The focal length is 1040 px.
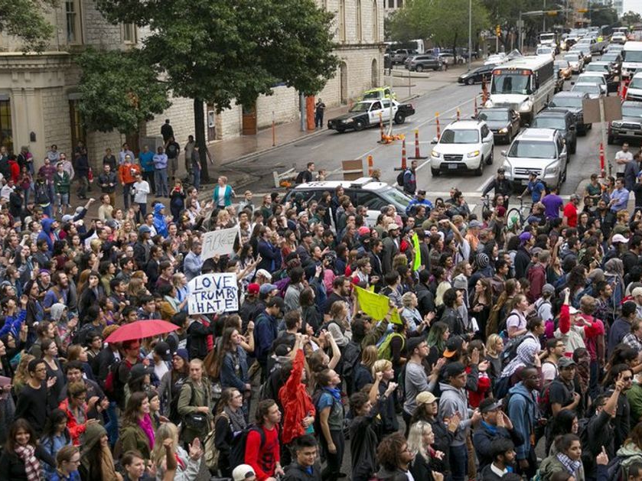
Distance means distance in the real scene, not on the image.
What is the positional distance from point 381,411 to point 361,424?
76cm

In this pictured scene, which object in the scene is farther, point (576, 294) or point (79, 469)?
point (576, 294)

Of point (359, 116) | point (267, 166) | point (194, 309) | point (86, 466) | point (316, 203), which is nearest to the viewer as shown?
point (86, 466)

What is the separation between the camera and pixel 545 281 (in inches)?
575

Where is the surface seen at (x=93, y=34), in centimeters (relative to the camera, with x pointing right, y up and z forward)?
(-763, 692, 3517)

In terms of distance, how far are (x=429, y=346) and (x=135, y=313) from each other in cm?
344

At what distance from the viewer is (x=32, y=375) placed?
10308mm

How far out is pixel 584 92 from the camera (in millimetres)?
46957

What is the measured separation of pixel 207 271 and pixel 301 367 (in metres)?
5.86

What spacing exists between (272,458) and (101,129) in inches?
973

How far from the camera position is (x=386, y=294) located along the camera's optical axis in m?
13.4

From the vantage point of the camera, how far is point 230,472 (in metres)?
9.87

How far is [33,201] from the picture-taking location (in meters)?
29.5

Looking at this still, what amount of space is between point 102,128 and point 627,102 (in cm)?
2016

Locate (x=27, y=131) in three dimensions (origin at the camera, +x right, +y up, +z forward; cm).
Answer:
(-922, 343, 3288)

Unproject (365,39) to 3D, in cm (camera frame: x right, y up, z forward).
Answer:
(280, 1268, 6565)

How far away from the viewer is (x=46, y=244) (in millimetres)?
16954

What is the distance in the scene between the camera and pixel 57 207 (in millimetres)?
29586

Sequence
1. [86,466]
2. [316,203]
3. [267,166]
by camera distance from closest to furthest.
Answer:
[86,466] < [316,203] < [267,166]

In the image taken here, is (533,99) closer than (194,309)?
No

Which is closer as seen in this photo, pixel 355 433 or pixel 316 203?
pixel 355 433

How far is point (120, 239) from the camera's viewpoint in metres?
18.4

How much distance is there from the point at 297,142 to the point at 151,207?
629 inches
